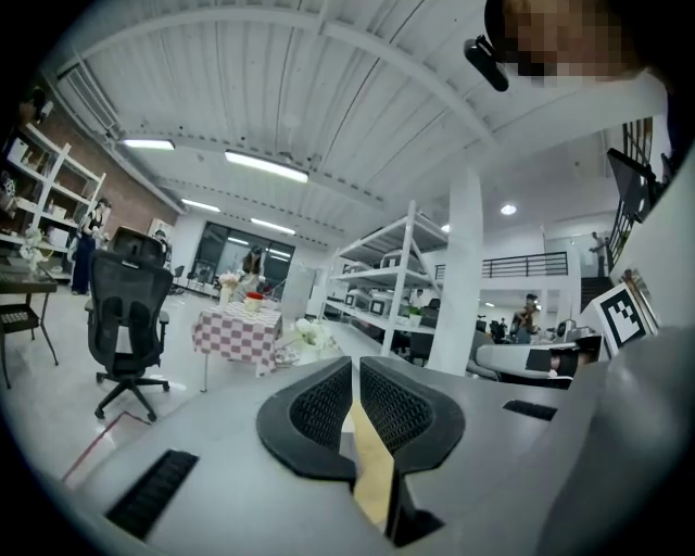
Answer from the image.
Is pixel (261, 358) or pixel (317, 222) the nearer one?
a) pixel (261, 358)
b) pixel (317, 222)
a)
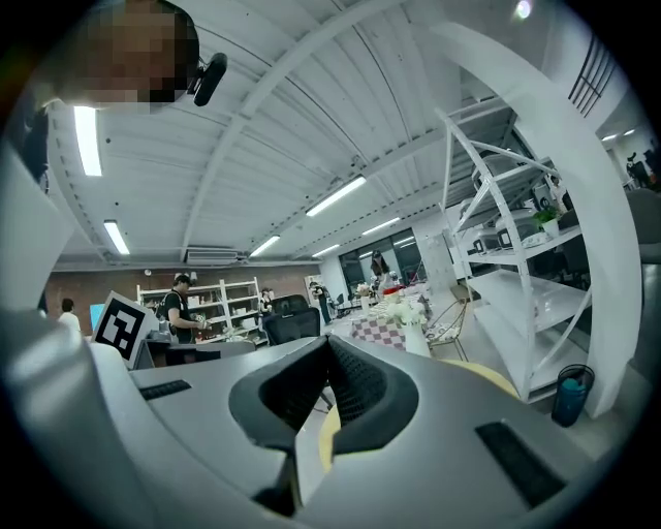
Is pixel (368, 185) or pixel (373, 243) the nearer one?
a) pixel (373, 243)
b) pixel (368, 185)
b)
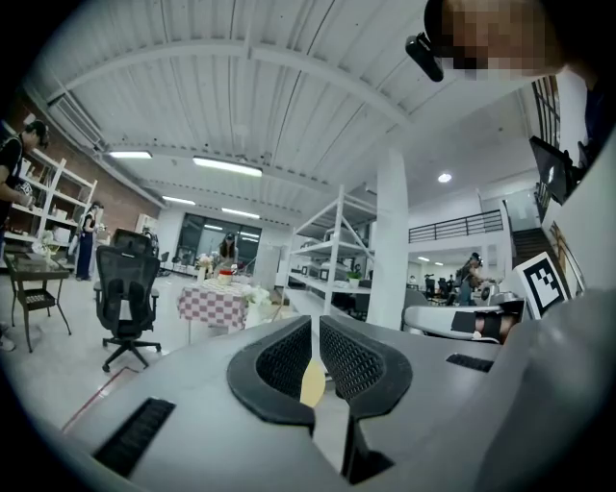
Is pixel (210, 281) or pixel (215, 212) the nearer one?
a) pixel (210, 281)
b) pixel (215, 212)
a)
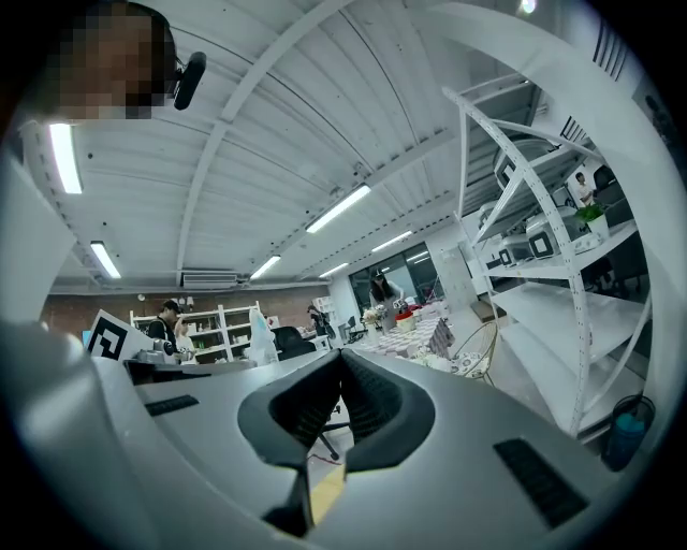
Is pixel (447, 302) or pixel (367, 187) the nearer one?
a) pixel (367, 187)
b) pixel (447, 302)
a)
